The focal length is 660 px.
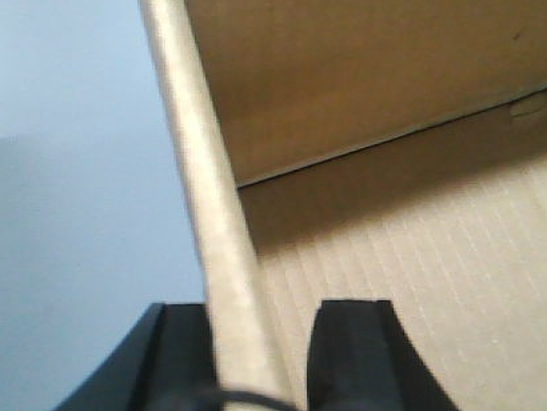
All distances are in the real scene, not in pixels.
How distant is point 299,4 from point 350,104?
0.082 m

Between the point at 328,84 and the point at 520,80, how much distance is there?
0.367 ft

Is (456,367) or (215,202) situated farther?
(456,367)

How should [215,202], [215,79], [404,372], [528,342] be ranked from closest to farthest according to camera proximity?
[404,372]
[215,202]
[215,79]
[528,342]

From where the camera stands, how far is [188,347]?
9.6 cm

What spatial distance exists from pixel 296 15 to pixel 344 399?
0.159 meters

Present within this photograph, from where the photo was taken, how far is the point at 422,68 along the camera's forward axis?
0.925ft

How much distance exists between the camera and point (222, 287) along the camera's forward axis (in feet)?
0.324

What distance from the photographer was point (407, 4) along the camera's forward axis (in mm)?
234

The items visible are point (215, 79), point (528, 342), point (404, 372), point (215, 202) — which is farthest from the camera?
point (528, 342)

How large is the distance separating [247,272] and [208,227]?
0.010m

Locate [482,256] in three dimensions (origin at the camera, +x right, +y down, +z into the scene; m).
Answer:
(0.093, 0.023, 0.299)

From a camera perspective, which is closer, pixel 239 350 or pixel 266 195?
pixel 239 350

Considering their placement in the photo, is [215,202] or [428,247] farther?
[428,247]

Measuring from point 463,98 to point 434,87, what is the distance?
0.084 ft

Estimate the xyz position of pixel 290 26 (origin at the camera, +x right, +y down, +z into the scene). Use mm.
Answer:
(6, -61, 220)

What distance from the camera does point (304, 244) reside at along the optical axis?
313 millimetres

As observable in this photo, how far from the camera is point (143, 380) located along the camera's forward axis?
8.7 centimetres

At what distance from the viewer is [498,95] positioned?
1.064 ft

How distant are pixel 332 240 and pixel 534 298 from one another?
0.091 m

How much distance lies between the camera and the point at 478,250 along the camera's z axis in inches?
11.78

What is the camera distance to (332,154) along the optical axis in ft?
1.024

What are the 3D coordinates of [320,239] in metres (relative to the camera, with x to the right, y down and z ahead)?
(0.022, 0.016, 0.312)
